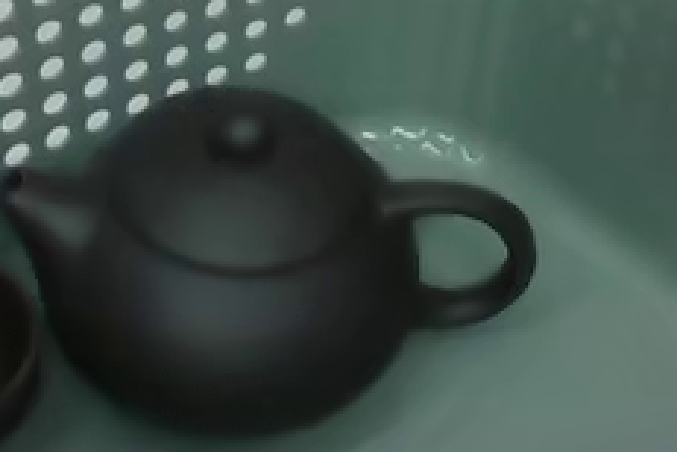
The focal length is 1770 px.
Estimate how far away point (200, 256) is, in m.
0.333
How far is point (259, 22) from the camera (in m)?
0.389
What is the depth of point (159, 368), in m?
0.333
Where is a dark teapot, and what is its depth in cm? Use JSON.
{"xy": [227, 271], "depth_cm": 33.2}
